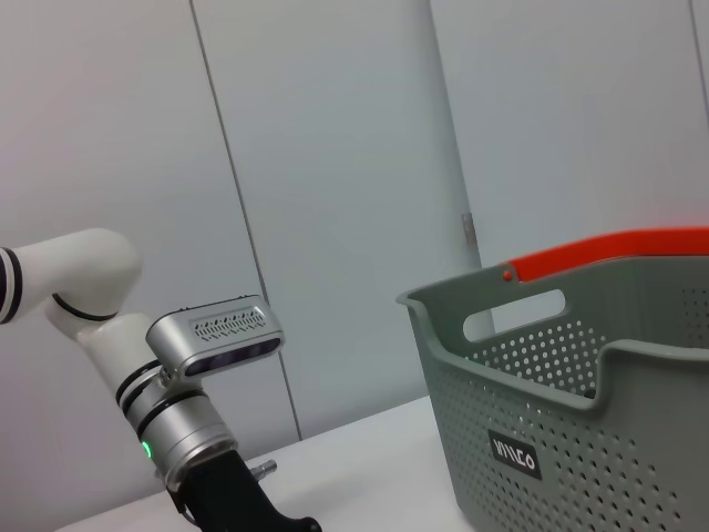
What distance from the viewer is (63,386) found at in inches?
31.24

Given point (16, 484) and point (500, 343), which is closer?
point (500, 343)

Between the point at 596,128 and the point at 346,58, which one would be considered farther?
the point at 346,58

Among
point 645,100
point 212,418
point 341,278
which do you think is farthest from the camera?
point 341,278

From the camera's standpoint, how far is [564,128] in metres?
0.726

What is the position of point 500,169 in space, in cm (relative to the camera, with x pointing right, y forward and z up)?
(17.4, 84.0, 12.3)

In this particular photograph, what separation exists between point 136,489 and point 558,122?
0.654m

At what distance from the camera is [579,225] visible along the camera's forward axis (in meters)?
0.737

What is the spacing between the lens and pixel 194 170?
82.4 centimetres

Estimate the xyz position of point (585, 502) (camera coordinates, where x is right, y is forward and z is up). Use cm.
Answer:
(12.5, 37.7, -13.1)

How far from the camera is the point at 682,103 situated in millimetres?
586

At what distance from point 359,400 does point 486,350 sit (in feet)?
1.068

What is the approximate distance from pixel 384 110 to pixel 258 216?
221 mm

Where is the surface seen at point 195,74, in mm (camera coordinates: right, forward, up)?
(-200, 817, 233)

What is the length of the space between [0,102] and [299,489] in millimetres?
537

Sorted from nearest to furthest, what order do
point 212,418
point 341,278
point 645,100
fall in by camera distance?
point 212,418 < point 645,100 < point 341,278

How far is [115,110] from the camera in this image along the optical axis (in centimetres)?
79.1

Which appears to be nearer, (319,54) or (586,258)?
(586,258)

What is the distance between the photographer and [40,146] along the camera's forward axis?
0.769 metres

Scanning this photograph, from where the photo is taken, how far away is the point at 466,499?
21.29 inches

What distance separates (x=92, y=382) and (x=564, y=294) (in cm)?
54.9

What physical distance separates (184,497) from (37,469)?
37.4 cm

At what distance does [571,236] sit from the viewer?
2.474 ft
